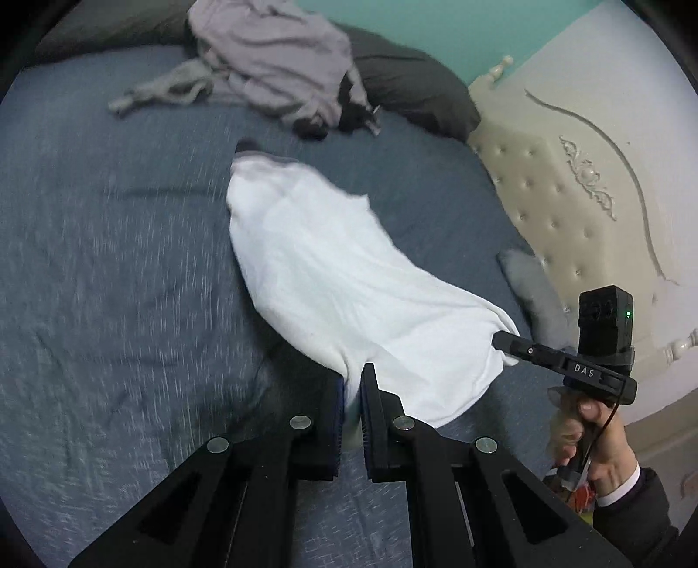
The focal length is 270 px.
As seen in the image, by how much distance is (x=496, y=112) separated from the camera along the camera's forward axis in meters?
0.822

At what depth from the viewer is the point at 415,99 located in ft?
2.438

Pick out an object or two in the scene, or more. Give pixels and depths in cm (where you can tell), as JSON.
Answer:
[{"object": "blue-grey bed", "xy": [110, 271]}, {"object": "crumpled grey garment", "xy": [270, 57]}, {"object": "cream tufted headboard", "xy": [567, 183], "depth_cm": 66.5}, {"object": "dark pillow", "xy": [414, 86], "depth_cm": 70.4}, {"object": "white garment", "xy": [349, 284]}]

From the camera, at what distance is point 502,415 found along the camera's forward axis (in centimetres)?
36.5

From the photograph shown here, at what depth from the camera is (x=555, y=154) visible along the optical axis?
2.211 feet

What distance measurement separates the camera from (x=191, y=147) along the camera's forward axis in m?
0.273

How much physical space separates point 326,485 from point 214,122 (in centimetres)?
49.9

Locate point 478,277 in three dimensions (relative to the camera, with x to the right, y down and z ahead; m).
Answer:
(0.273, -0.041, 0.529)

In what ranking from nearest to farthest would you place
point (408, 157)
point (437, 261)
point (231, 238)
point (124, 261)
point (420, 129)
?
1. point (124, 261)
2. point (231, 238)
3. point (437, 261)
4. point (408, 157)
5. point (420, 129)

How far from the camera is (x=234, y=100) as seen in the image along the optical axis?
0.371 meters

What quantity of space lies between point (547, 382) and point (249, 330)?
2.157 ft

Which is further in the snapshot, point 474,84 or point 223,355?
point 474,84

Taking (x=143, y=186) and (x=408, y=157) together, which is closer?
(x=143, y=186)

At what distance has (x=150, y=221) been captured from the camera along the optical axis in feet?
0.682

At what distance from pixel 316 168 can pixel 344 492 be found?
0.442 m

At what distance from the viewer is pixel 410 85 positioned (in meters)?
0.699

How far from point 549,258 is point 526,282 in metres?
0.339

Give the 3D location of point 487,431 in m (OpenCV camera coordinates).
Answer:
(0.205, 0.203, 0.331)
